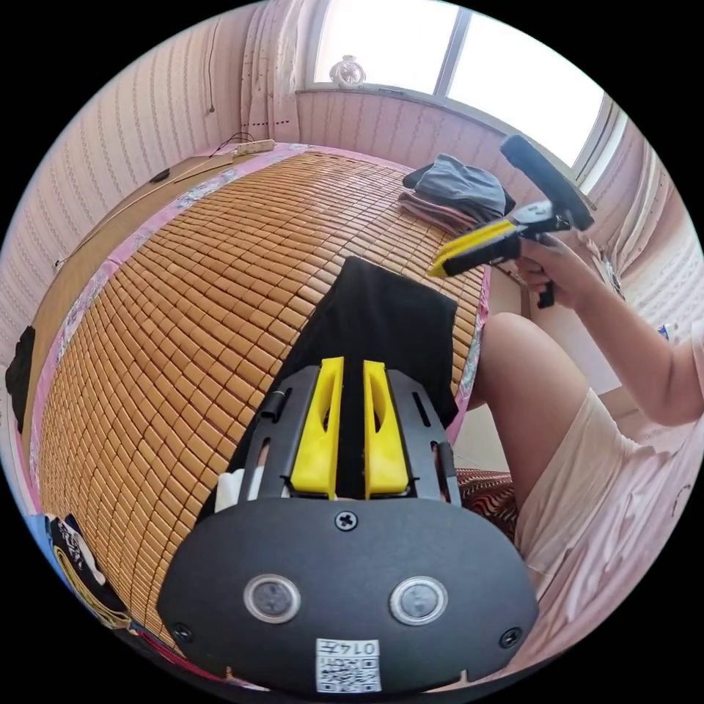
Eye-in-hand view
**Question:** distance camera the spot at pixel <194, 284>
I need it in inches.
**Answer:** 12.5

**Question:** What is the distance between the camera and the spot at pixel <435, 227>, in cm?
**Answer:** 46.7

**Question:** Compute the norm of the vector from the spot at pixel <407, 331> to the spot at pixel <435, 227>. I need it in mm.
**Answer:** 377

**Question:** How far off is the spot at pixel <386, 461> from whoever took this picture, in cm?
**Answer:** 6.8

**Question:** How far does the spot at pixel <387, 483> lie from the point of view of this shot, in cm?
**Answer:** 6.1

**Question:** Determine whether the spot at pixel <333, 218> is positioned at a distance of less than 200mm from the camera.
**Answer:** No

